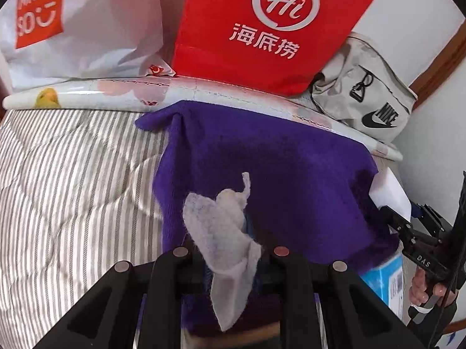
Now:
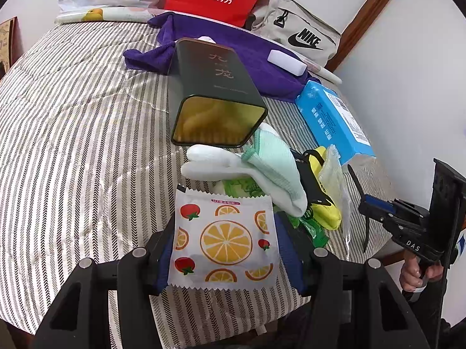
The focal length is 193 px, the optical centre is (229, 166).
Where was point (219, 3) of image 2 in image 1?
[271, 56]
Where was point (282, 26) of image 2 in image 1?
[360, 99]
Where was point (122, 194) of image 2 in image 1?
out of view
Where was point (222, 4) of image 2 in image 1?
[277, 59]
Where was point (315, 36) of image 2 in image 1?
[394, 111]
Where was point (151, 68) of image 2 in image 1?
hidden
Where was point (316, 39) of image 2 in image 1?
[394, 115]
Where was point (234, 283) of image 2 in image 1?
out of view
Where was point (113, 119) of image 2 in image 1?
out of view
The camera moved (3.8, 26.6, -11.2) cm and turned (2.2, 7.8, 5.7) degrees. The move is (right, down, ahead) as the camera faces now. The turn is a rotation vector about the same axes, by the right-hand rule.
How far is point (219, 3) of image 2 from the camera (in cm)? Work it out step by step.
Match in image 1: (271, 56)
Lens distortion: too large to triangulate
Estimated depth ≈ 35.7 cm
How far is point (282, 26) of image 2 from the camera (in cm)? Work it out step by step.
Match in image 1: (360, 99)
Lens distortion: too large to triangulate
Estimated depth ≈ 42.4 cm
